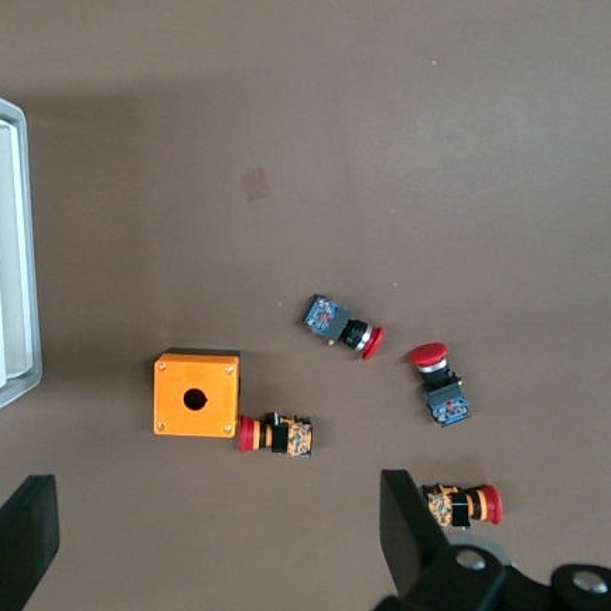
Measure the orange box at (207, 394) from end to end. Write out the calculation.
True size ≈ 7.9 cm
Opposite edges: (154, 394), (238, 394)
Apparent size = 238 − 154 = 84 px
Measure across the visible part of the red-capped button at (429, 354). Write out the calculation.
True size ≈ 3.5 cm
Opposite edges: (412, 359), (448, 350)
Apparent size = √((448 − 412)² + (359 − 350)²) = 37 px
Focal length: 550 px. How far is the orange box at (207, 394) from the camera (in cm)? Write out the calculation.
Depth = focal length × true size / apparent size = 550 × 7.9 / 84 = 51.7 cm
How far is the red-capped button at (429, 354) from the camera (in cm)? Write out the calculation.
Depth = focal length × true size / apparent size = 550 × 3.5 / 37 = 52.0 cm
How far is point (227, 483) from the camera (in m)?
0.585
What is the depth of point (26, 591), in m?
0.130
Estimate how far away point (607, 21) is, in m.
0.532
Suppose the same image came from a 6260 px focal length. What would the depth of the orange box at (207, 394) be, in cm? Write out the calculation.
Depth = focal length × true size / apparent size = 6260 × 7.9 / 84 = 588.7 cm
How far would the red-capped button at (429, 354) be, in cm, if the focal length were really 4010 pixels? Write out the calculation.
Depth = focal length × true size / apparent size = 4010 × 3.5 / 37 = 379.3 cm
